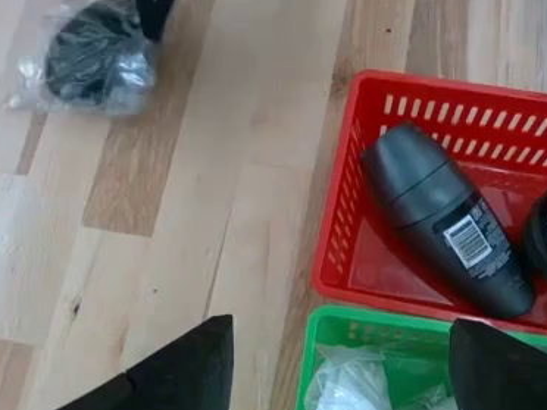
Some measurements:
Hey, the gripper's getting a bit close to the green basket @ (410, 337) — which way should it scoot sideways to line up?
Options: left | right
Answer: right
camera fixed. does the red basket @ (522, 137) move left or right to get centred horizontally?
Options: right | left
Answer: left
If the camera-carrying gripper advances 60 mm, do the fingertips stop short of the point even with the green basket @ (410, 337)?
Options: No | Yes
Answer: Yes
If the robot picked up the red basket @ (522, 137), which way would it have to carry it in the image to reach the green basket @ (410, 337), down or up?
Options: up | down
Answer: down
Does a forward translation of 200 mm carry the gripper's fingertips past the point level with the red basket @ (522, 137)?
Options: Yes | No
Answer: Yes
